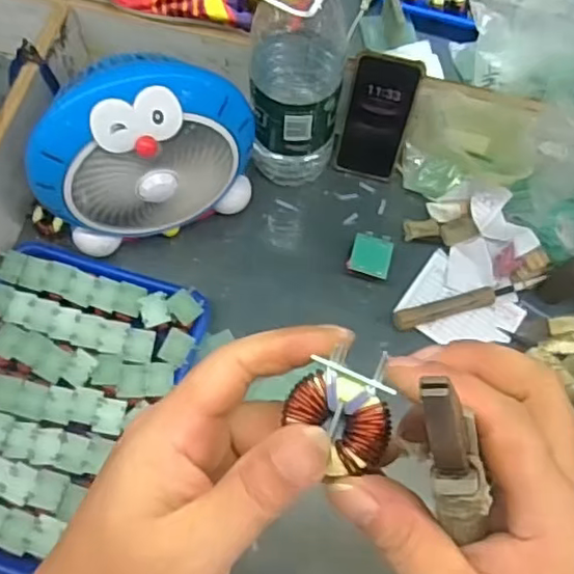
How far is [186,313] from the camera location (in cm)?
72.8

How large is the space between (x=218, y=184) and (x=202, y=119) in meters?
0.106

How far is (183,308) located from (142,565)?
1.653 ft

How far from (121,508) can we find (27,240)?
640mm

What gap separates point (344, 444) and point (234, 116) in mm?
483

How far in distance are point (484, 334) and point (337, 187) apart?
26.2 centimetres

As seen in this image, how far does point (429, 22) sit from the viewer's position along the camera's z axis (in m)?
0.939

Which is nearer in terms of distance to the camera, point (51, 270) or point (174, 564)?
point (174, 564)

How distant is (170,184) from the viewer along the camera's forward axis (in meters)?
0.684

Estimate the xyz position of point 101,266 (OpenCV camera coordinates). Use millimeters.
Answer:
(-218, -25, 757)

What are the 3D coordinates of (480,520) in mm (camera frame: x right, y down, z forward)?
(71, 85, 241)

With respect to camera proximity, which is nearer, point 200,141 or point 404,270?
point 200,141

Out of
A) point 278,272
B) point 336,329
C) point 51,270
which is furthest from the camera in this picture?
point 278,272

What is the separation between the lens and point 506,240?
2.553ft

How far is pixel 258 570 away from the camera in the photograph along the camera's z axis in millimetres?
686

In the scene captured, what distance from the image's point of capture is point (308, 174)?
0.845 meters

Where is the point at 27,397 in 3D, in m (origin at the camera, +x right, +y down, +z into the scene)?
(-0.274, 0.115, 0.690)

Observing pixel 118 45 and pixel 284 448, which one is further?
pixel 118 45

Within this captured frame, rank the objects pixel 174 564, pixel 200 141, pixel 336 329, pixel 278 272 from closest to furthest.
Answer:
pixel 174 564 < pixel 336 329 < pixel 200 141 < pixel 278 272

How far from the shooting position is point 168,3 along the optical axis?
31.67 inches

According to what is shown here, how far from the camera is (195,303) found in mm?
734

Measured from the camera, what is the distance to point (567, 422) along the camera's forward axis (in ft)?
0.822

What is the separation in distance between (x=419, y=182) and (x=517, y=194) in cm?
12.0
